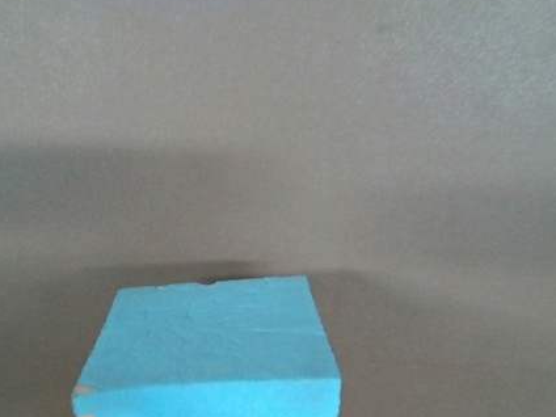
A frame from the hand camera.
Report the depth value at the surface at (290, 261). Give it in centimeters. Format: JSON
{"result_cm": 20.6}
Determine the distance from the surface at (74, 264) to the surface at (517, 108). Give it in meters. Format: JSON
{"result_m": 0.185}
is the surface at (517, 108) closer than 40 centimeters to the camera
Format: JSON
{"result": true}
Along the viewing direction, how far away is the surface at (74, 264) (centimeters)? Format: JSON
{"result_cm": 20.8}
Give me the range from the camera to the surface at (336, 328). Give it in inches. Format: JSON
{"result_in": 8.3}
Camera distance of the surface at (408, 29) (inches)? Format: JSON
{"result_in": 7.5}
